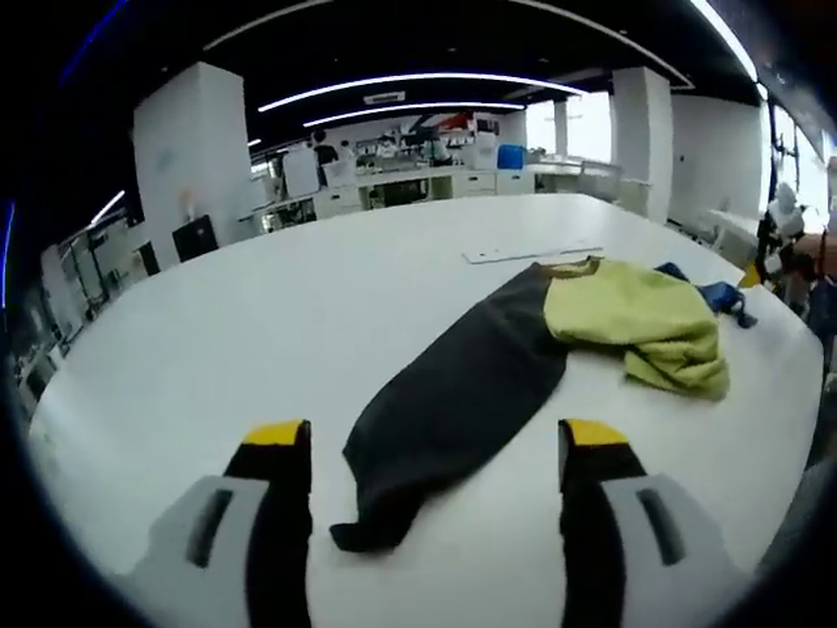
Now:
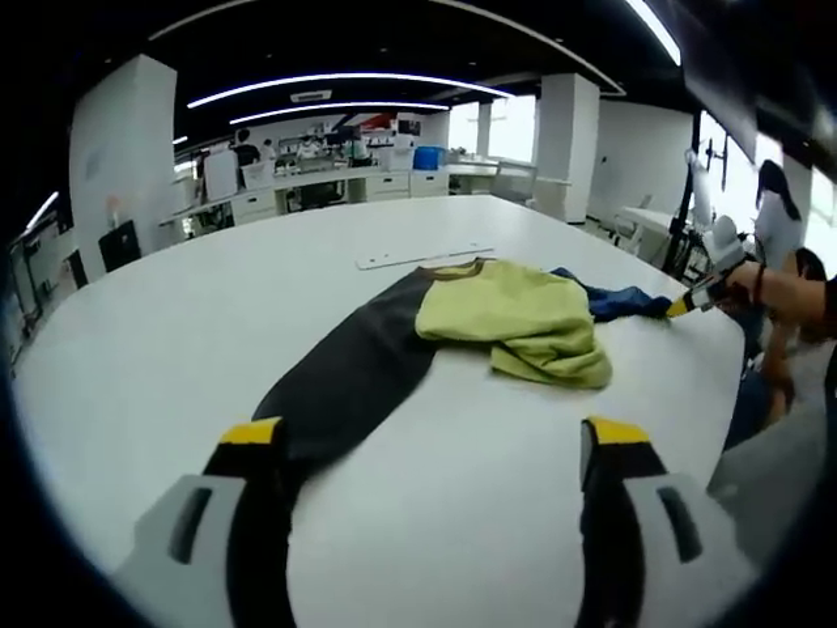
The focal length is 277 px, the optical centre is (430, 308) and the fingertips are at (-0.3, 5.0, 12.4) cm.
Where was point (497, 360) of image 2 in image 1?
[631, 365]
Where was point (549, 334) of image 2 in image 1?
[681, 339]
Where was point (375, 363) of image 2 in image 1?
[507, 364]
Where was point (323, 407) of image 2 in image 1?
[452, 411]
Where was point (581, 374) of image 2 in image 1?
[707, 383]
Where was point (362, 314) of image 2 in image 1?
[485, 311]
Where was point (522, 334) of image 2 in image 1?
[656, 338]
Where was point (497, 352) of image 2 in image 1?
[631, 357]
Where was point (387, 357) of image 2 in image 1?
[519, 359]
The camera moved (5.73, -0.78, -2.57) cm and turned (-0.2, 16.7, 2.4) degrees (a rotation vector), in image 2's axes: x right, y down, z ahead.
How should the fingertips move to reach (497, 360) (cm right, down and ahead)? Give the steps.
Match in image 1: (631, 365)
Lens distortion: too large to triangulate
Estimated depth ≈ 28.6 cm
Right of the camera ≈ 7.1 cm
Down from the camera ≈ 5.5 cm
Offset = (right, down, depth) − fingertips = (7.1, 5.5, 28.6) − (-0.3, 5.0, 12.4) = (7.4, 0.5, 16.2) cm
Would the fingertips close on that exact spot? no
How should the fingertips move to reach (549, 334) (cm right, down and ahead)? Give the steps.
Match in image 1: (681, 339)
Lens distortion: too large to triangulate
Estimated depth ≈ 27.9 cm
Right of the camera ≈ 12.9 cm
Down from the camera ≈ 2.8 cm
Offset = (right, down, depth) − fingertips = (12.9, 2.8, 27.9) − (-0.3, 5.0, 12.4) = (13.2, -2.2, 15.5) cm
Would the fingertips close on that exact spot? no
